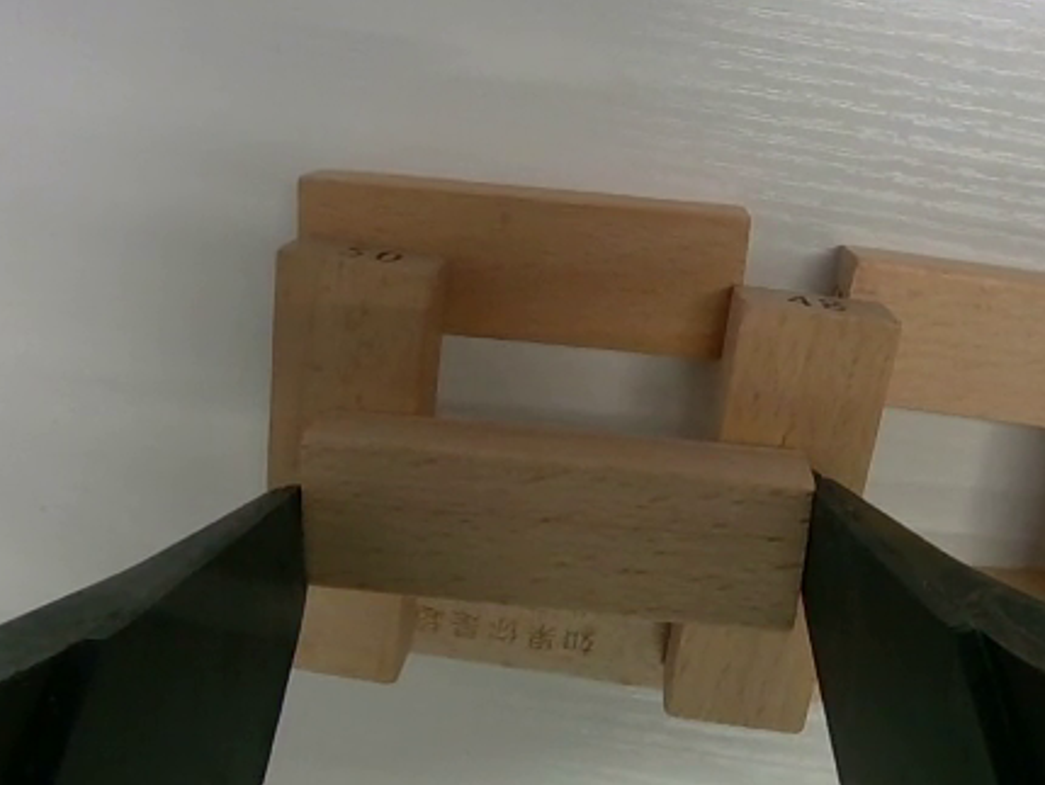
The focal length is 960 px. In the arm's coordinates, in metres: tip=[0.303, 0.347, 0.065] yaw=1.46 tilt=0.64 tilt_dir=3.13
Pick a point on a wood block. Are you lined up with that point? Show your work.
Wood block: pixel (1002, 341)
Spot straight below the gripper: (554, 507)
Gap right in the image ~ 0.073 m
Gap up in the image ~ 0.022 m
Image right, in the arm's axes = (cos(yaw), sin(yaw)) = (cos(1.46), sin(1.46)) = (0.111, 0.994)
Image up, in the arm's axes = (-sin(yaw), cos(yaw)) = (-0.994, 0.111)
Move = gap right * image right + gap up * image up = 0.073 * (0.111, 0.994) + 0.022 * (-0.994, 0.111) = (-0.014, 0.075) m
New position = tip + move = (0.303, 0.347) + (-0.014, 0.075) = (0.289, 0.422) m
Length of the move = sqrt((-0.014)**2 + 0.075**2) = 0.076 m
Lined up (within 0.02 m)? 0.076 >= 0.02, so no
